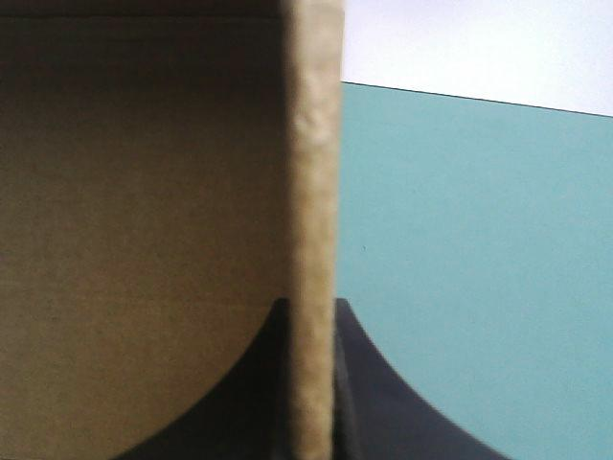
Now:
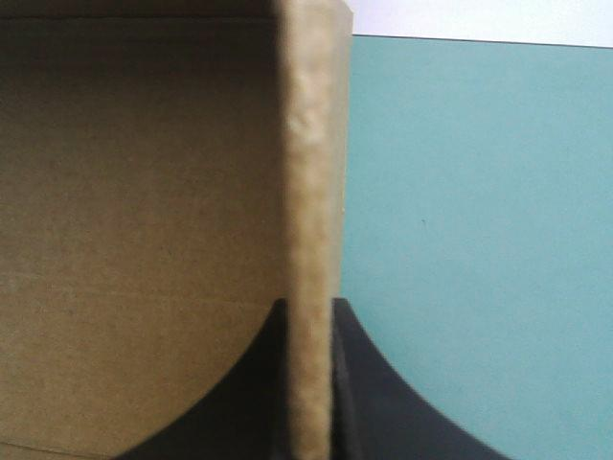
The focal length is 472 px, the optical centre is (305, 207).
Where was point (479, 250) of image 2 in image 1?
[406, 277]
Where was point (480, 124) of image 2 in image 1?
[411, 167]
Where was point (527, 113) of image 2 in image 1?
[450, 160]
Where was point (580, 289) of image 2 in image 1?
[490, 314]
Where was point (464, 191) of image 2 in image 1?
[395, 224]
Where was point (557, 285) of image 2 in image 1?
[471, 309]
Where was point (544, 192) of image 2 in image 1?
[462, 228]
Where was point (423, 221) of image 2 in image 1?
[359, 250]
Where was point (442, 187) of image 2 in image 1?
[376, 220]
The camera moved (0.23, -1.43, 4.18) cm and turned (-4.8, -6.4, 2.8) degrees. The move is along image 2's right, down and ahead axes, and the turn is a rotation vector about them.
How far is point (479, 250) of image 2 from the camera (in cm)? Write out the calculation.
In image 1: (406, 277)
Lens distortion: small
Corrected for the turn = (406, 277) rotated by (4.8, 6.4, -2.8) degrees = (464, 232)
Parallax in y = 232 - 250 = -18 px
Pixels from centre = 232 - 207 = 25 px
Depth = (focal length * move down - pixels from centre * move ahead) / parallax = (472 * (-1.43) - 25 * 4.18) / (-18) = (-674.96 - 104.5) / (-18) = -779.46 / (-18) = 43.3 cm
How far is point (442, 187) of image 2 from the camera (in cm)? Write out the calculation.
In image 1: (376, 220)
Lens distortion: small
Corrected for the turn = (376, 220) rotated by (4.8, 6.4, -2.8) degrees = (431, 175)
Parallax in y = 175 - 187 = -12 px
Pixels from centre = 175 - 207 = -32 px
Depth = (focal length * move down - pixels from centre * move ahead) / parallax = (472 * (-1.43) - (-32) * 4.18) / (-12) = (-674.96 - (-133.76)) / (-12) = -541.2 / (-12) = 45.1 cm
